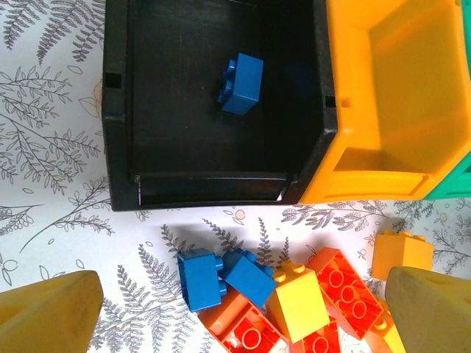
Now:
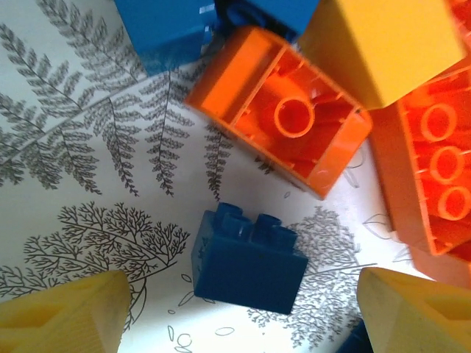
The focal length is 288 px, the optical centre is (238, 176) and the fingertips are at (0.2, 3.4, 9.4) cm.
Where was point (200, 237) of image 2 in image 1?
out of view
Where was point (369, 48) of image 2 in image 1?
[288, 316]
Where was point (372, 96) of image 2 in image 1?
[288, 336]
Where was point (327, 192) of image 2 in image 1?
out of view
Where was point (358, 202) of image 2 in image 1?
out of view
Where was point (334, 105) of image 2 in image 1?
[271, 333]
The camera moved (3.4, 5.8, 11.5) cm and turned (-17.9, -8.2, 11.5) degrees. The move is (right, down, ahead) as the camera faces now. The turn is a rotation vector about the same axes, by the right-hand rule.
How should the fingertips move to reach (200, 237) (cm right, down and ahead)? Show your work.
In image 1: out of view, so can't triangulate
Estimated depth ≈ 10.1 cm
Right of the camera = (x − centre x) × depth / focal length = (200 − 238) × 10.1 / 288 = -1.3 cm
Down from the camera = (y − centre y) × depth / focal length = (237 − 176) × 10.1 / 288 = 2.1 cm
From the fingertips = (right, down, depth) − fingertips = (-1.3, 2.1, 10.1) − (0.2, 3.4, 9.4) = (-1.5, -1.3, 0.7) cm
Is that point where the fingertips would close? maybe
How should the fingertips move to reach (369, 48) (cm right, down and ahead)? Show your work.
In image 1: (288, 316)
Lens distortion: small
Corrected for the turn = (288, 316) rotated by (17.9, 8.2, -11.5) degrees = (343, 205)
Parallax in y = 205 − 48 = 157 px
Pixels from centre = 205 − 176 = 29 px
Depth = (focal length × move down − pixels from centre × move ahead) / parallax = (288 × 5.8 − 29 × 11.5) / 157 = (1670.4 − 333.5) / 157 = 1336.9 / 157 = 8.5 cm
Right of the camera = (x − centre x) × depth / focal length = (369 − 238) × 8.5 / 288 = 3.9 cm
Down from the camera = (y − centre y) × depth / focal length = (48 − 176) × 8.5 / 288 = -3.8 cm
From the fingertips = (right, down, depth) − fingertips = (3.9, -3.8, 8.5) − (0.2, 3.4, 9.4) = (3.7, -7.2, -0.9) cm
Is that point where the fingertips would close? no
